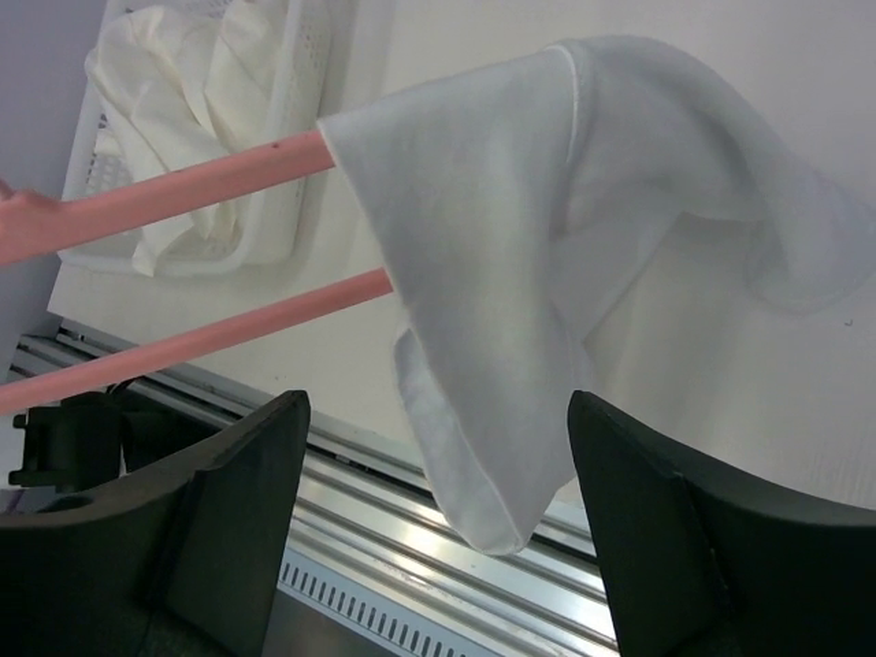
**Question:** Project the fingertip-to-white basket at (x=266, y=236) vector onto the approach axis: how long is it?
A: 0.30 m
B: 0.14 m
**Answer:** A

**Question:** What side-to-side motion aligns the claw with the white basket?
A: 0.16 m right
B: 0.16 m left
**Answer:** B

